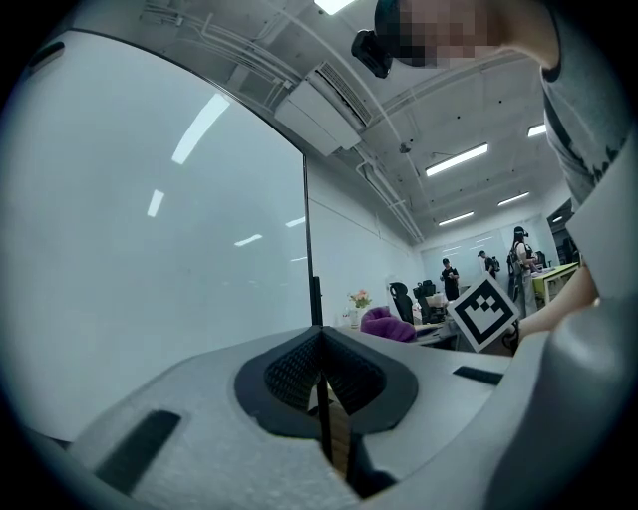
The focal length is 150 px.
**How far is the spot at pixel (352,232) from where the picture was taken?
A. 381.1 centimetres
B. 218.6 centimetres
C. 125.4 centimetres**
B

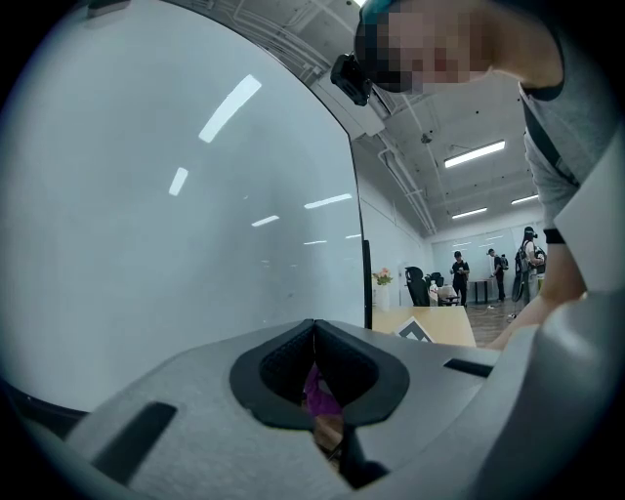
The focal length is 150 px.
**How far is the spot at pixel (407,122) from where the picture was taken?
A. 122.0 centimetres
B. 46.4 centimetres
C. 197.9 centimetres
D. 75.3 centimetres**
C

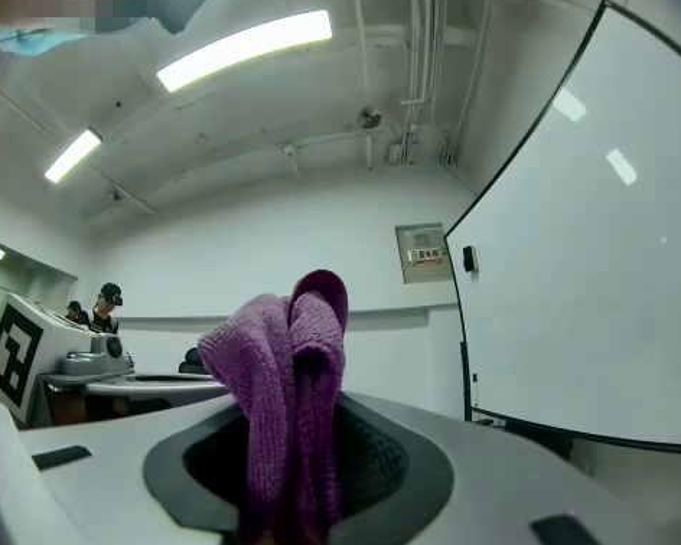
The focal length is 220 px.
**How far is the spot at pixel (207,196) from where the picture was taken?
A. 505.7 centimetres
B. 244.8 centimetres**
B

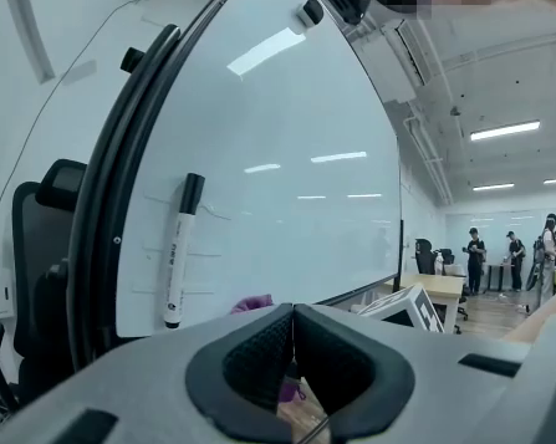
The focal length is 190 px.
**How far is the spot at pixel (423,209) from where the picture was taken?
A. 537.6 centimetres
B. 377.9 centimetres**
B

